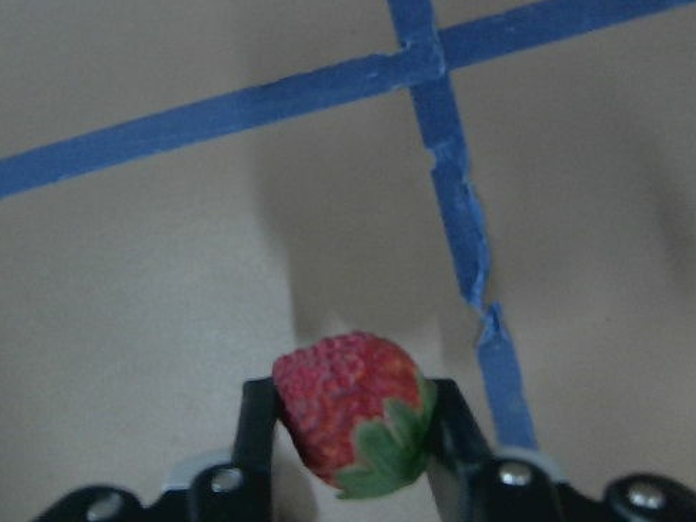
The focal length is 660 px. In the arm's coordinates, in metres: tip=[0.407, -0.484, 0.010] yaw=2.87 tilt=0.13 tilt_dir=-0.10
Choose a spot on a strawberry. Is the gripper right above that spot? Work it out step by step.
Strawberry: pixel (357, 397)
Spot straight below the gripper: (350, 420)
Gap right in the picture ≈ 0.003 m
Gap up in the picture ≈ 0.018 m
Picture right, in the arm's axes = (cos(yaw), sin(yaw)) = (cos(2.87), sin(2.87)) = (-0.963, 0.268)
Picture up, in the arm's axes = (-sin(yaw), cos(yaw)) = (-0.268, -0.963)
Move = gap right × picture right + gap up × picture up = 0.003 × (-0.963, 0.268) + 0.018 × (-0.268, -0.963) = (-0.008, -0.017) m
New position = tip + move = (0.407, -0.484) + (-0.008, -0.017) = (0.399, -0.501) m
Length of the move = √((-0.008)² + (-0.017)²) = 0.019 m
Lined up (within 0.02 m)? 0.019 < 0.02, so yes
